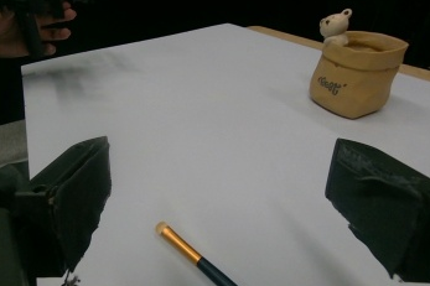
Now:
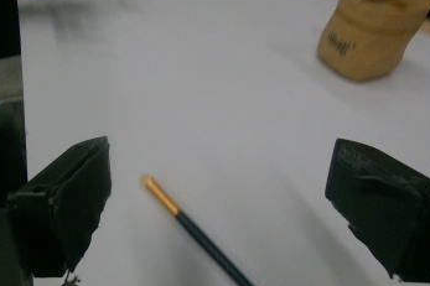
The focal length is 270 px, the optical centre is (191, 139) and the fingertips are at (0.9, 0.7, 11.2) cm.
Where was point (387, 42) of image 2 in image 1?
[375, 79]
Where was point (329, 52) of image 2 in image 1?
[321, 94]
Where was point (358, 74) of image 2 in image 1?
[353, 111]
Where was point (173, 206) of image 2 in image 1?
[195, 255]
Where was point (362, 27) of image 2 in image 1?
[349, 68]
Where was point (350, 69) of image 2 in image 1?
[344, 107]
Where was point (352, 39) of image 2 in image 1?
[342, 80]
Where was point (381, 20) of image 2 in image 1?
[367, 60]
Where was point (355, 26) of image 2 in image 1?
[342, 68]
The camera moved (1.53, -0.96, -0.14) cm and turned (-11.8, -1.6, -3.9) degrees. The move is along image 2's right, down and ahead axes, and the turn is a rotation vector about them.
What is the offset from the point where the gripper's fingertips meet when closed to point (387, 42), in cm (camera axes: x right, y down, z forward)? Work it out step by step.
Match in image 1: (375, 79)
Lens distortion: small
With the camera's turn undone = (375, 79) rotated by (11.8, 1.6, 3.9) degrees = (405, 30)
Parallax in x = 405 - 387 = 18 px
Pixels from centre = 405 - 191 = 214 px
Depth = (focal length * move right - pixels from centre * move ahead) / parallax = (270 * 1.53 - 214 * (-0.14)) / 18 = (413.1 - (-29.96)) / 18 = 443.06 / 18 = 24.6 cm
Right of the camera: about 18.0 cm
Down from the camera: about -8.9 cm
From the fingertips = (right, down, depth) - fingertips = (18.0, -8.9, 24.6) - (0.9, 0.7, 11.2) = (17.1, -9.6, 13.4) cm
Is that point where the fingertips would close? no
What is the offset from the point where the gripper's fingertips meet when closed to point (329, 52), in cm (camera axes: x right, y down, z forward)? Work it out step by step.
Match in image 1: (321, 94)
Lens distortion: small
With the camera's turn undone = (321, 94) rotated by (11.8, 1.6, 3.9) degrees = (343, 43)
Parallax in x = 343 - 329 = 14 px
Pixels from centre = 343 - 191 = 152 px
Depth = (focal length * move right - pixels from centre * move ahead) / parallax = (270 * 1.53 - 152 * (-0.14)) / 14 = (413.1 - (-21.28)) / 14 = 434.38 / 14 = 31.0 cm
Right of the camera = (x - centre x) * depth / focal length = (329 - 191) * 31.0 / 270 = 15.8 cm
Down from the camera = (y - centre y) * depth / focal length = (52 - 139) * 31.0 / 270 = -10.0 cm
From the fingertips = (right, down, depth) - fingertips = (15.8, -10.0, 31.0) - (0.9, 0.7, 11.2) = (14.9, -10.7, 19.8) cm
Is that point where the fingertips would close? no
